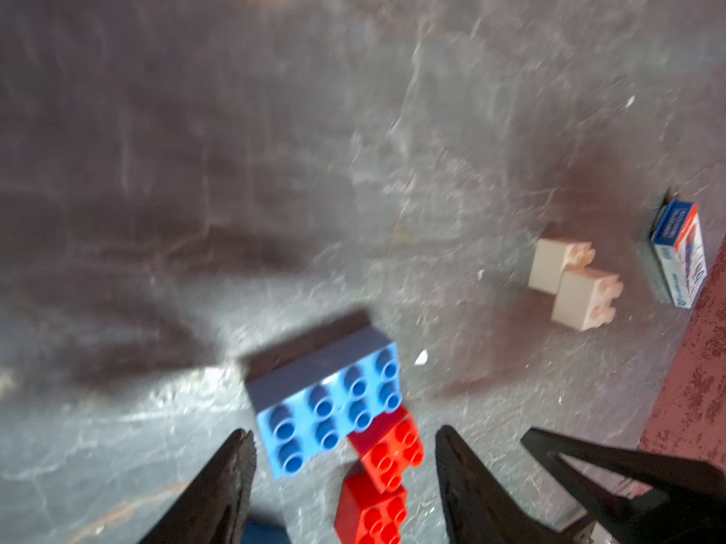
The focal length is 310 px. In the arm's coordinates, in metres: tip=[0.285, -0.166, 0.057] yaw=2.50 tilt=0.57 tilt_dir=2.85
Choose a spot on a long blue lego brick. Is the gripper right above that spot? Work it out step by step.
Long blue lego brick: at (320, 399)
Going straight down, the gripper lands at: (307, 393)
Gap right in the image ≈ 0.004 m
Gap up in the image ≈ -0.002 m
Image right, in the arm's axes = (cos(yaw), sin(yaw)) = (cos(2.50), sin(2.50)) = (-0.801, 0.598)
Image up, in the arm's axes = (-sin(yaw), cos(yaw)) = (-0.598, -0.801)
Move = gap right · image right + gap up · image up = 0.004 · (-0.801, 0.598) + (-0.002) · (-0.598, -0.801) = (-0.002, 0.004) m
New position = tip + move = (0.285, -0.166) + (-0.002, 0.004) = (0.283, -0.162) m
Distance to move = √((-0.002)² + 0.004²) = 0.004 m
Lined up (within 0.02 m)? 0.004 < 0.02, so yes
